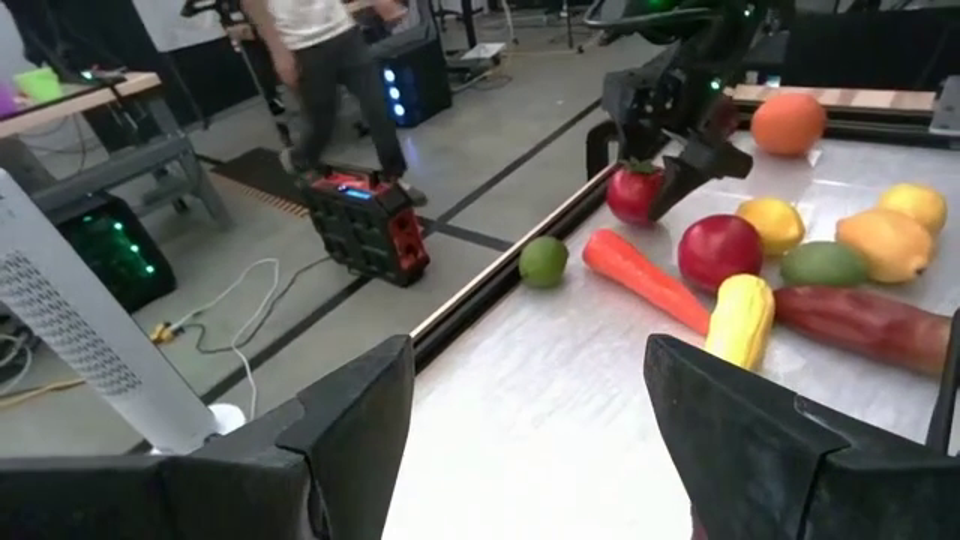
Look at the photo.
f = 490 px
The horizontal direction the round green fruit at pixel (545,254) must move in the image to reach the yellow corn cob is right.
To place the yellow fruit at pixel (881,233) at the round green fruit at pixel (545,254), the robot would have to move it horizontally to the left in the image.
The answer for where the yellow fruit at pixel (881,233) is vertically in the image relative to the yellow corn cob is up.
